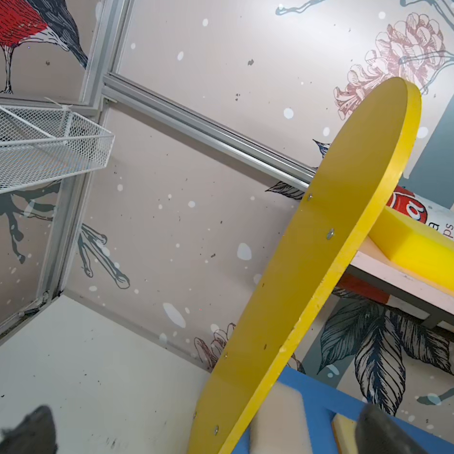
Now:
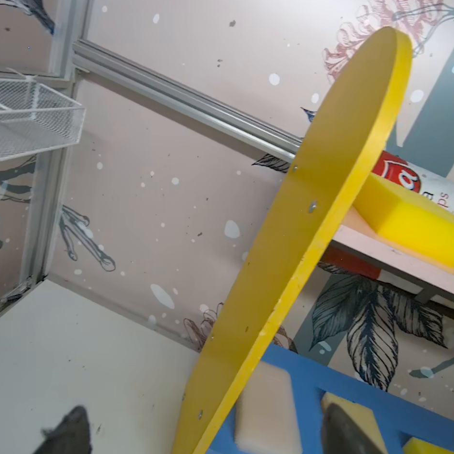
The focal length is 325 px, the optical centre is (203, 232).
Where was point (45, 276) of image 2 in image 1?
[61, 292]
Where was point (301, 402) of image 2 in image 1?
[312, 423]
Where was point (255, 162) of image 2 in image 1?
[268, 189]
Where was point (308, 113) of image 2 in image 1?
[320, 145]
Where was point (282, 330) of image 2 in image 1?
[295, 350]
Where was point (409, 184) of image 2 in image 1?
[416, 214]
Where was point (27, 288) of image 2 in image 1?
[43, 302]
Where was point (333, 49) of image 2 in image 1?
[343, 88]
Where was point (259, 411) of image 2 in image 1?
[273, 429]
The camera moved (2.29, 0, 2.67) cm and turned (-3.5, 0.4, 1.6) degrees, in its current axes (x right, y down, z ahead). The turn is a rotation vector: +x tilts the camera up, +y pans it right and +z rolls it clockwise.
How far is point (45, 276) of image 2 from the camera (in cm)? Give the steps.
In image 1: (61, 292)
Lens distortion: small
Without the rotation = (61, 292) rotated by (3.5, -0.4, -1.6) degrees = (61, 276)
Parallax in x = 61 − 45 = 16 px
Pixels from centre = 61 − 203 = -142 px
Depth = (focal length × move right − pixels from centre × move ahead) / parallax = (325 × 2.29 − (-142) × 2.67) / 16 = (744.25 − (-379.14)) / 16 = 1123.39 / 16 = 70.2 cm
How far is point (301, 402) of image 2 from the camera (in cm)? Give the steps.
In image 1: (312, 423)
Lens distortion: small, but non-square pixels can throw off triangulation
Depth by eye ≈ 44.7 cm
